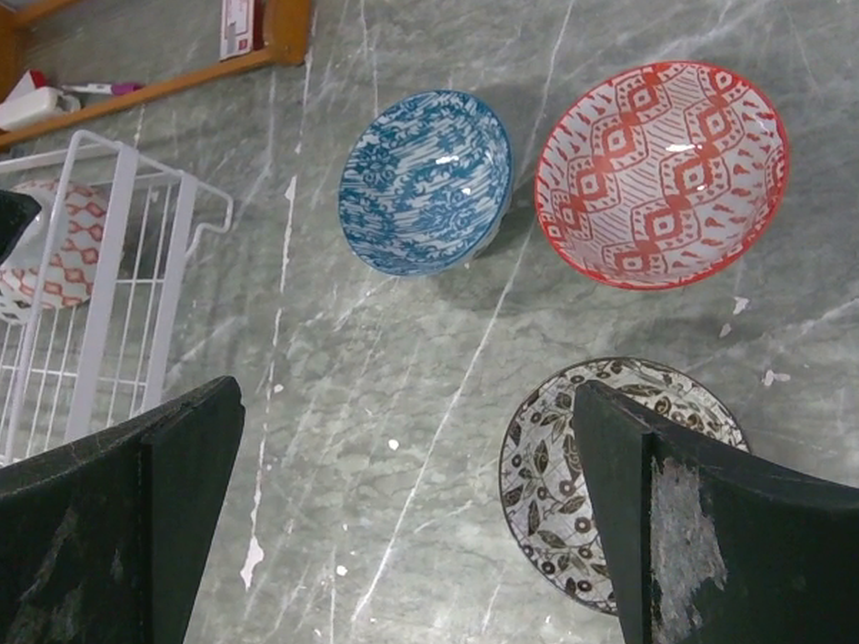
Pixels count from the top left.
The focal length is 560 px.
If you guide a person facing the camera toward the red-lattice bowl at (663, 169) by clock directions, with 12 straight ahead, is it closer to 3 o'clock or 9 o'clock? 9 o'clock
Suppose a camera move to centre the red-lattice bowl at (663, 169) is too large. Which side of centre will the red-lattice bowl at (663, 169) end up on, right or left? Left
